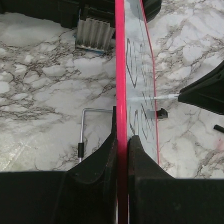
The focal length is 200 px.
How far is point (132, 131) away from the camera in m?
0.145

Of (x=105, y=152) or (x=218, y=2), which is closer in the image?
(x=105, y=152)

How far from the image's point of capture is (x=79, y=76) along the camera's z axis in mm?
391

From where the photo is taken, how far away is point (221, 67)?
296 mm

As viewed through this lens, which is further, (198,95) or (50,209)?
(198,95)

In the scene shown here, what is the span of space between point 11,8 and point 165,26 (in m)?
0.331

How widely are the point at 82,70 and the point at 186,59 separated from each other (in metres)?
0.260

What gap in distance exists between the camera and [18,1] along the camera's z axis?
34.8 cm

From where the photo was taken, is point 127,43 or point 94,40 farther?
point 94,40

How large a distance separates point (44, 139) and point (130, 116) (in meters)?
0.249

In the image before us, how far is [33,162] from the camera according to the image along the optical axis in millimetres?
338

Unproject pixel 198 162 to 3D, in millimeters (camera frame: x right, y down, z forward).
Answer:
(192, 113, 420)

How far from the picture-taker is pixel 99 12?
0.318m

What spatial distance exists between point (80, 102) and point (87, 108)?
1.8 cm

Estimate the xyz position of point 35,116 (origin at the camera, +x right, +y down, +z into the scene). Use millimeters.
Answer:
(-131, 8, 355)

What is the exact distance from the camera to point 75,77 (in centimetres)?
38.9

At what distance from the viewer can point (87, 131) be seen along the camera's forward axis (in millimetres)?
372
